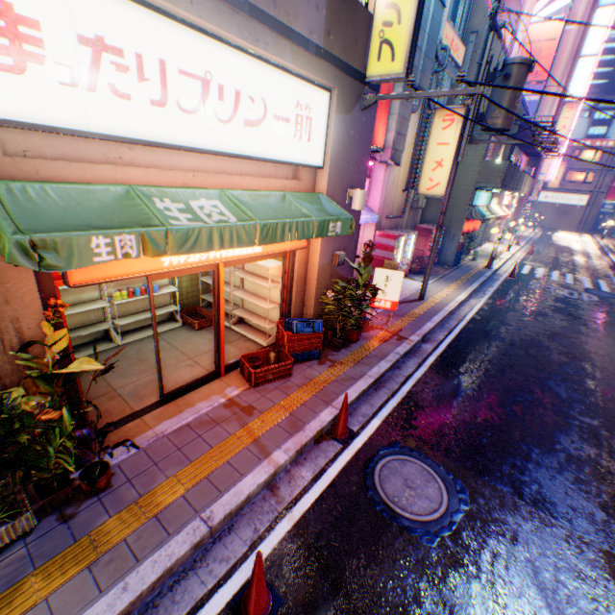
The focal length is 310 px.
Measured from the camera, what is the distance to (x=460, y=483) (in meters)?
4.67

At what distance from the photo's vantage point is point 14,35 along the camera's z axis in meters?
2.59

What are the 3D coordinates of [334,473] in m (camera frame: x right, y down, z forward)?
(0.41, 2.50, 4.64)

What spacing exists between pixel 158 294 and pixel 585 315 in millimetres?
15551

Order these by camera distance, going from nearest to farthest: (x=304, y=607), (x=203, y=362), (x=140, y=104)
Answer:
(x=304, y=607) < (x=140, y=104) < (x=203, y=362)

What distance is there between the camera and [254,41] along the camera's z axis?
4.13 m

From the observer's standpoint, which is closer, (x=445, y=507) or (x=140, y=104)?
(x=140, y=104)

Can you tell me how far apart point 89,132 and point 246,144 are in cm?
210

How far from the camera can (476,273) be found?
53.5 ft

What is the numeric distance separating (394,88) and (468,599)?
40.6ft

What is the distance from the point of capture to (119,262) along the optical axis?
3.90 metres

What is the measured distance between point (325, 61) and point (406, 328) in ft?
22.1

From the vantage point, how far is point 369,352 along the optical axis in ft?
25.0

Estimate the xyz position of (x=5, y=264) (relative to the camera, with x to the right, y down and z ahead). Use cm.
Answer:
(-306, -43, 311)

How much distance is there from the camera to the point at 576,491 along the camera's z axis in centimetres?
473

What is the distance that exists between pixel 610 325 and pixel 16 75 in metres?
16.8

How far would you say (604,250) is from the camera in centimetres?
3002

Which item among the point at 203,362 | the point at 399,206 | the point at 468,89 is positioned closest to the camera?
the point at 468,89

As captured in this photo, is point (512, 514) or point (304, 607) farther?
point (512, 514)

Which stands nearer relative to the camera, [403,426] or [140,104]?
[140,104]

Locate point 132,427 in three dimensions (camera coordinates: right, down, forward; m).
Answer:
(-2.75, 1.88, 4.82)

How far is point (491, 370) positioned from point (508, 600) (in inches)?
209

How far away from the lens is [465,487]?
462 cm
